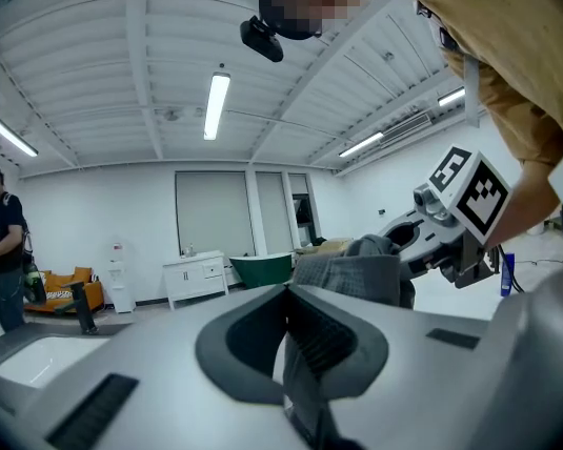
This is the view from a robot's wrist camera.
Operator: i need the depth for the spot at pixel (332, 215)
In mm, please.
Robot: about 4540 mm
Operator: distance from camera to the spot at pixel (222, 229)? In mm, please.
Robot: about 3227 mm
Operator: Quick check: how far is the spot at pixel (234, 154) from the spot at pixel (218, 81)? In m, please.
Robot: about 2.076 m
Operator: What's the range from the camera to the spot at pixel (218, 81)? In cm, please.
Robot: about 112.7 cm
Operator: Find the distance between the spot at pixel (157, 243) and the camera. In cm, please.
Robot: about 254.6 cm
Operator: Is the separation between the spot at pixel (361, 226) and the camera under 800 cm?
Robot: yes
